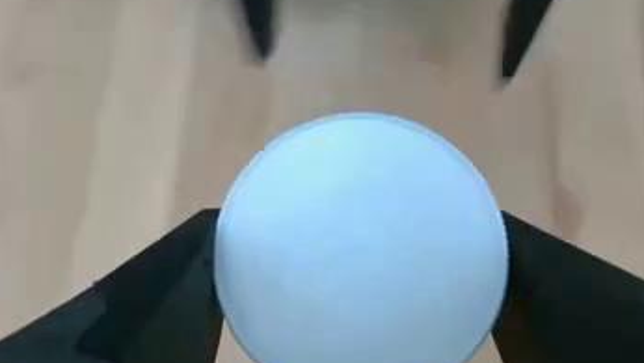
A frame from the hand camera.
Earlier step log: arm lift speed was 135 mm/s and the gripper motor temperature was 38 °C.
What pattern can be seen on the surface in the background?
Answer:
Wood grain
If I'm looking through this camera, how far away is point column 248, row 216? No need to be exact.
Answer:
~0.10 m
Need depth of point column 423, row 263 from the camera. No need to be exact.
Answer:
~0.09 m
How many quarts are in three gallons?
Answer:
There are 12 quarts in three gallons.
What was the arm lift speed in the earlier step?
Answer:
135 mm/s
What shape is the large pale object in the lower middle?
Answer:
Round, like a disc
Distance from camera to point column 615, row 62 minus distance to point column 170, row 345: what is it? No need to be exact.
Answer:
~0.23 m
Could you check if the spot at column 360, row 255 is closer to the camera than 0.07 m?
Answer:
no
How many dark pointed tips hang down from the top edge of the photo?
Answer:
There are two dark pointed tips.
